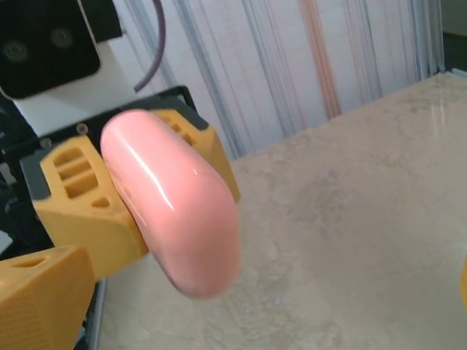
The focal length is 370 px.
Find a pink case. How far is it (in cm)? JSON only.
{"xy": [179, 201], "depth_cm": 8.8}
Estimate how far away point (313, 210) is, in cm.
51.7
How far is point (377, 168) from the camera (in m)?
0.556
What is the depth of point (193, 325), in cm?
40.9
